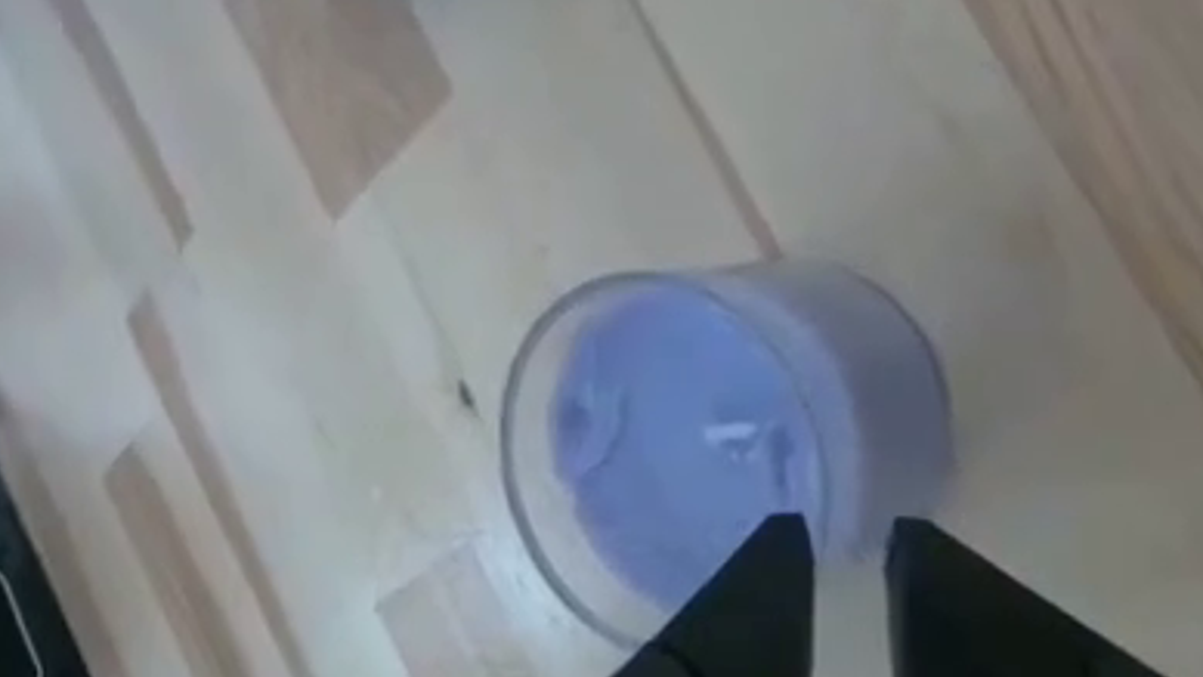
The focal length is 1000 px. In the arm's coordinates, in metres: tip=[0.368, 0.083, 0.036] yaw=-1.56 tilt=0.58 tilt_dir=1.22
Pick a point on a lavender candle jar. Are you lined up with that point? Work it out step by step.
Lavender candle jar: at (725, 394)
Going straight down, the gripper lands at: (981, 470)
Gap right in the picture ≈ -0.019 m
Gap up in the picture ≈ 0.016 m
Picture right, in the arm's axes = (cos(yaw), sin(yaw)) = (cos(-1.56), sin(-1.56)) = (0.011, -1.000)
Picture up, in the arm's axes = (-sin(yaw), cos(yaw)) = (1.000, 0.011)
Move = gap right * picture right + gap up * picture up = -0.019 * (0.011, -1.000) + 0.016 * (1.000, 0.011) = (0.016, 0.019) m
New position = tip + move = (0.368, 0.083) + (0.016, 0.019) = (0.384, 0.102) m
Distance to move = sqrt(0.016^2 + 0.019^2) = 0.025 m
Lined up (within 0.02 m)? 0.025 >= 0.02, so no
